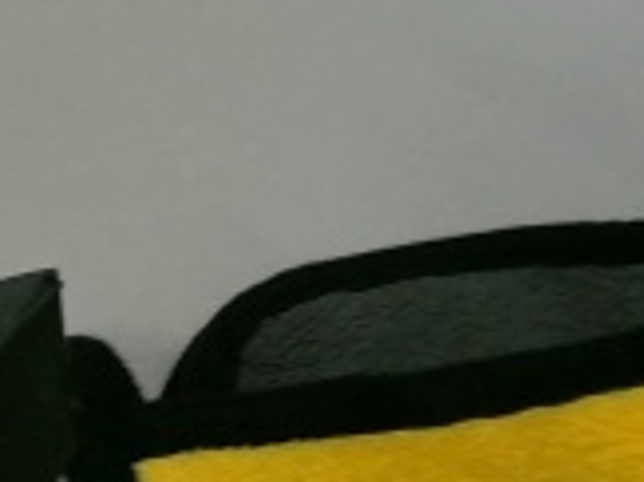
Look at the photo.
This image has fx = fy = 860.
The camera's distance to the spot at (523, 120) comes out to 18.8cm.
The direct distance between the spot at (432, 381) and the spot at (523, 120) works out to 6.7cm.
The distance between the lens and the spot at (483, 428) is 14.2cm.
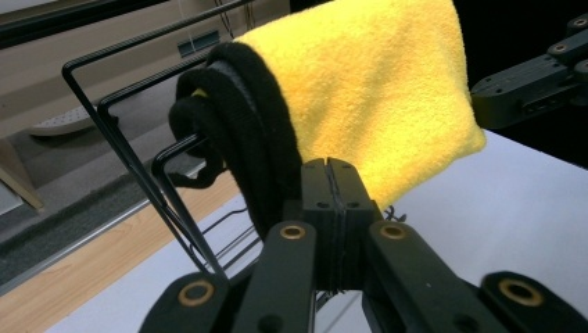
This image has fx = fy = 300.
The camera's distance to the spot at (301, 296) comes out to 5.1cm.
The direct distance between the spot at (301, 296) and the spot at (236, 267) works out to 32.3cm.
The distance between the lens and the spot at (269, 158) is 10.9cm.
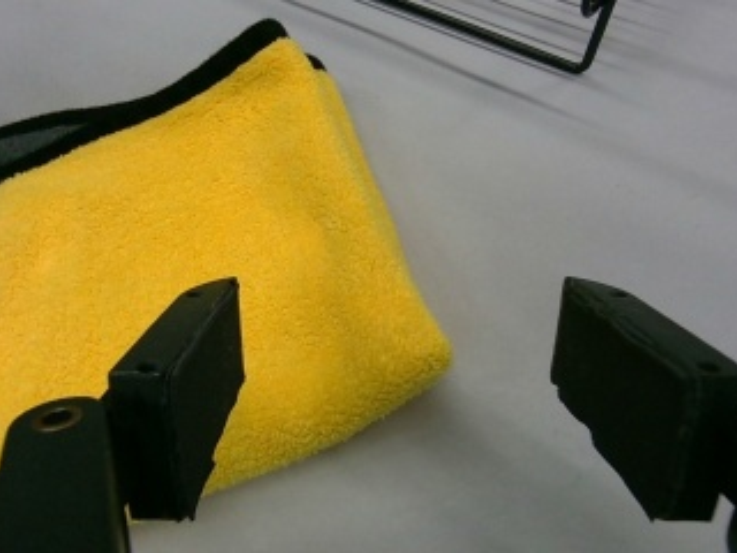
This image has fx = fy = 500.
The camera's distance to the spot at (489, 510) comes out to 12.8cm.
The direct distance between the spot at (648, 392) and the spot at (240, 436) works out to 10.0cm.
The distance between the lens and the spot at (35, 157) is 18.6cm.
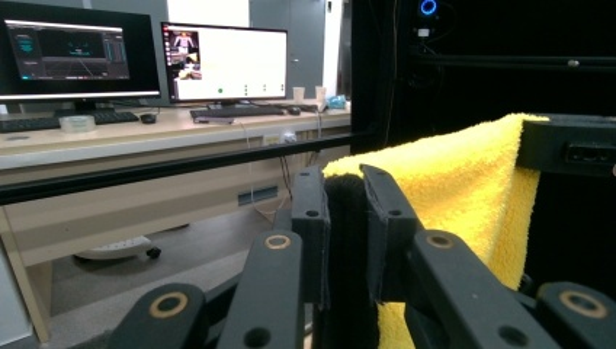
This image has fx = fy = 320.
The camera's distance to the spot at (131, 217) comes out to 124.2cm.
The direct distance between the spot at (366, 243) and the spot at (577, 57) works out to 116.1cm.
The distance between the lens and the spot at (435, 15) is 124.8cm.
